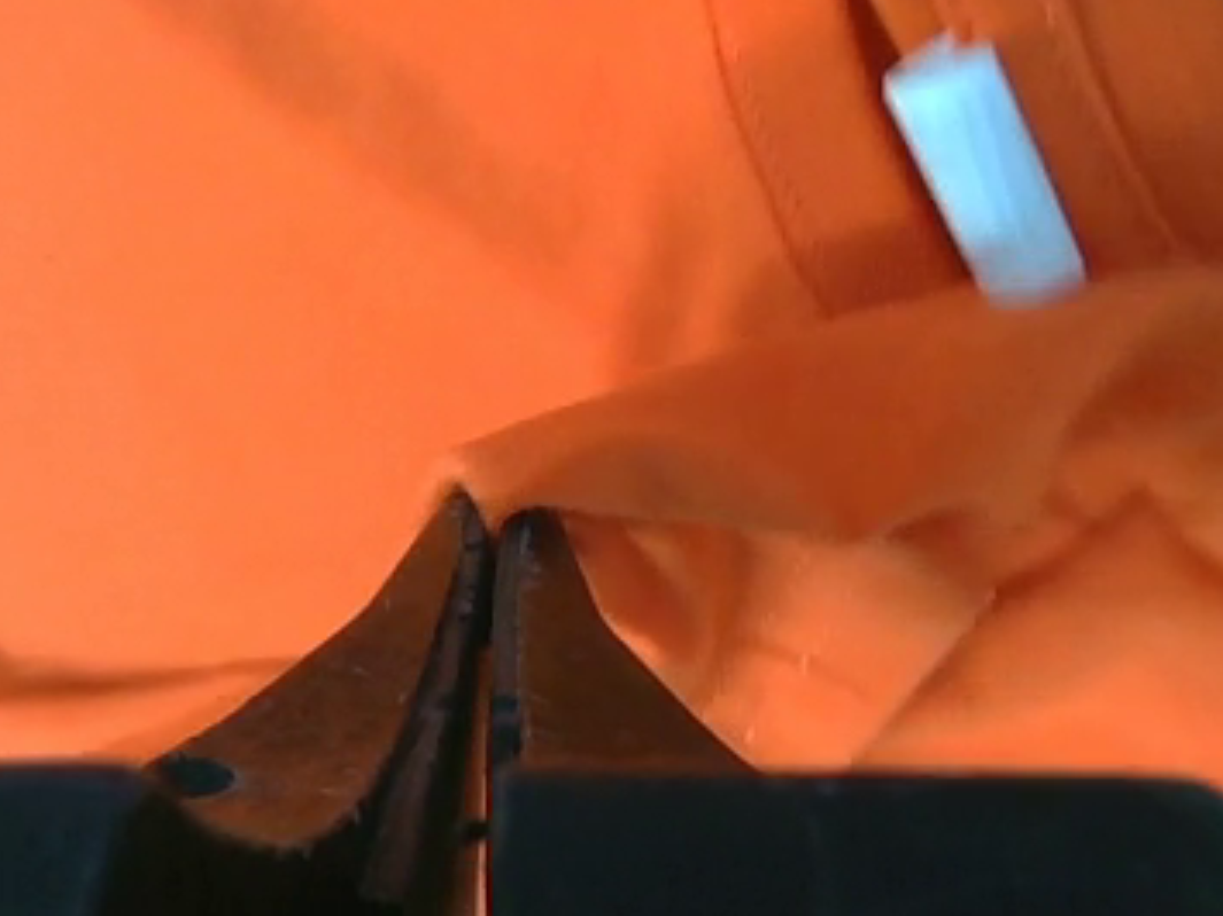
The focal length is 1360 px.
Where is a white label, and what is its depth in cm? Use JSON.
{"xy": [952, 105], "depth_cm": 14.4}
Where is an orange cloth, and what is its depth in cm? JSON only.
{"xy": [101, 46], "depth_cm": 22.5}
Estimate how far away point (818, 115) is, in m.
0.164
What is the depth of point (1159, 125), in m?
0.148
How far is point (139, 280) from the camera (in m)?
0.243
